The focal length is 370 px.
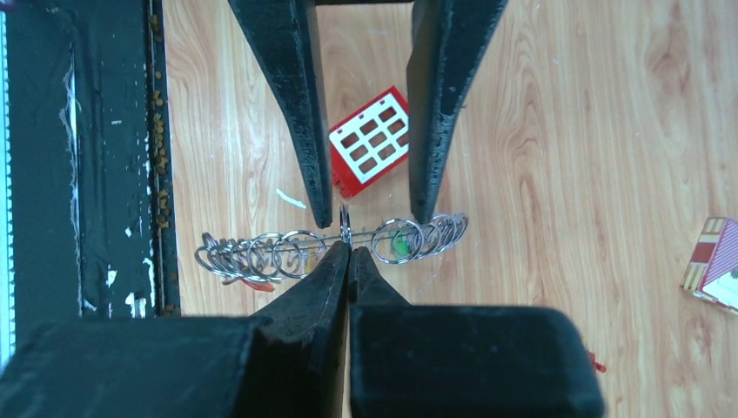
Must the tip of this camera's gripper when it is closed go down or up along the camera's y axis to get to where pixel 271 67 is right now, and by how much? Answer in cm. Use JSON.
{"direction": "up", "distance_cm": 5.1}

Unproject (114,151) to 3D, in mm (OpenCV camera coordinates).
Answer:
(-238, -53, 351)

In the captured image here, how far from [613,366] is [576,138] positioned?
0.251 metres

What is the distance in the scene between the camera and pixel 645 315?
410 millimetres

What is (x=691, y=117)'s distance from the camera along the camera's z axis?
0.430 m

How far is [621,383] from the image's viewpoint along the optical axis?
403mm

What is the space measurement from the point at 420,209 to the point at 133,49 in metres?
0.374

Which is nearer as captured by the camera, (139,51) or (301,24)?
(301,24)

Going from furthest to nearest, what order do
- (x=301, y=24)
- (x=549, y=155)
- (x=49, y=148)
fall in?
(x=549, y=155) → (x=49, y=148) → (x=301, y=24)

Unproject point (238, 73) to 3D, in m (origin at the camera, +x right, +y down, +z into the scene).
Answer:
(-0.126, -0.132, 0.369)

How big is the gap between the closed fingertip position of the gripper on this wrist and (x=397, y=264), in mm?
232

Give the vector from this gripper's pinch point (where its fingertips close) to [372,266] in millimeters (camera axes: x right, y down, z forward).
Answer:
(8, 1, -32)

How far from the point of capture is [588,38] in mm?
419

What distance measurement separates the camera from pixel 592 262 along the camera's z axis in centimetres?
40.5

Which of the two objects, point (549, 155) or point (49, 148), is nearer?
point (49, 148)

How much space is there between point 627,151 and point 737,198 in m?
0.148

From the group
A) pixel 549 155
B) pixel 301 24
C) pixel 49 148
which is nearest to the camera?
pixel 301 24

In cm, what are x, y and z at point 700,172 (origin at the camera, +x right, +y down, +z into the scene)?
(38.7, -3.9, 42.7)

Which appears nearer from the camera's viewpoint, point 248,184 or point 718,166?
point 248,184

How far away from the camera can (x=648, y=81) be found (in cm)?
42.5

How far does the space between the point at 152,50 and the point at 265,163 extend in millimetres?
155

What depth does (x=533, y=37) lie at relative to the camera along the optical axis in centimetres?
41.0

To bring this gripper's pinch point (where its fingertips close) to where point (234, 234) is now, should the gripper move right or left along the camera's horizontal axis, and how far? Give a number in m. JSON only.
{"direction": "left", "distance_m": 0.121}

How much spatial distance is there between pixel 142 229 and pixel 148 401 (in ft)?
1.236

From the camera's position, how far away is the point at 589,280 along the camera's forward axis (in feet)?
1.325

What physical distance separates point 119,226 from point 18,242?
0.084m

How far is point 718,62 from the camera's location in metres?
0.437
